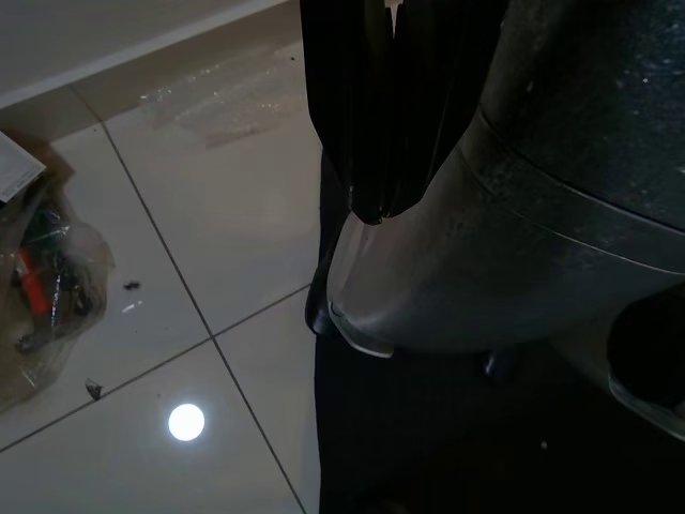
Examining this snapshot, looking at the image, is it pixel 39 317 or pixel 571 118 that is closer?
pixel 571 118

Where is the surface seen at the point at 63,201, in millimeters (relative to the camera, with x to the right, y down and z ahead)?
(-368, -79, 538)

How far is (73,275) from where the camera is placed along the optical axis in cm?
52.5

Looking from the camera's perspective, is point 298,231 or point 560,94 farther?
point 298,231

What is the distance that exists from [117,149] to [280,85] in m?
0.246

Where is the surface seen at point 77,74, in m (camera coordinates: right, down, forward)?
(-0.315, -0.220, 0.484)

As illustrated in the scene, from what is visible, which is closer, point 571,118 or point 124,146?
point 571,118

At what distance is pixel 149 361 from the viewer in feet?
1.750

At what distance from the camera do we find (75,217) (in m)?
0.538

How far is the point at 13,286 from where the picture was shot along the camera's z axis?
19.40 inches

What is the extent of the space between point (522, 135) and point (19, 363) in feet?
1.988

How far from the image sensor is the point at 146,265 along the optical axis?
55.1cm

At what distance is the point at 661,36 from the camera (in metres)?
0.090

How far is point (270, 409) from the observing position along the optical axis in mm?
540

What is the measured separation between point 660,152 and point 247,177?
21.38 inches

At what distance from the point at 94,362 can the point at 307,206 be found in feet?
1.119

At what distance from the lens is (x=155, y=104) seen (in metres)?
0.570

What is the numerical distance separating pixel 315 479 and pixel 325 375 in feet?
0.420

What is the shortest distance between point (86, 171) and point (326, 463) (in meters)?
0.493

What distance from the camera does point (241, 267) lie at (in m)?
0.576

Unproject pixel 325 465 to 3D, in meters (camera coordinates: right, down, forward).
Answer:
(-0.025, 0.253, 0.520)
